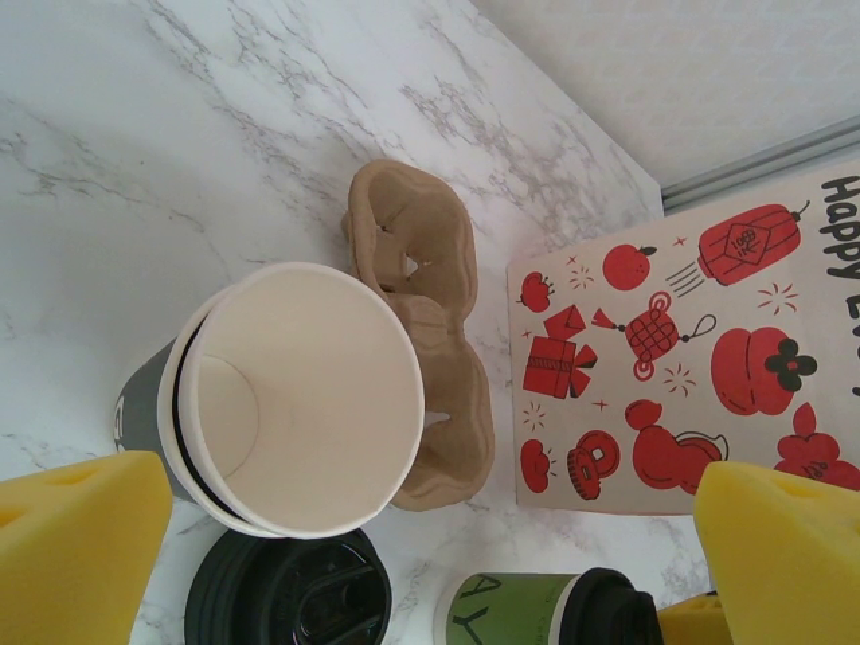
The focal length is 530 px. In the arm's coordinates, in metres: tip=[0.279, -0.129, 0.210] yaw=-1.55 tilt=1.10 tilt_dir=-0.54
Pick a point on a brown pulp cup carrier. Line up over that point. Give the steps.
Brown pulp cup carrier: at (405, 215)
Going straight down, the gripper lands at: (239, 488)
Gap right in the picture ≈ 0.145 m
Gap up in the picture ≈ 0.186 m
Picture right, in the arm's axes = (cos(yaw), sin(yaw)) = (cos(-1.55), sin(-1.55)) = (0.021, -1.000)
Picture up, in the arm's axes = (-sin(yaw), cos(yaw)) = (1.000, 0.021)
Move = gap right × picture right + gap up × picture up = 0.145 × (0.021, -1.000) + 0.186 × (1.000, 0.021) = (0.189, -0.141) m
Target = tip + move = (0.279, -0.129) + (0.189, -0.141) = (0.468, -0.270) m
Distance to move = √(0.189² + (-0.141)²) = 0.236 m
Lined up before the move (within 0.02 m)? 0.236 ≥ 0.02, so no
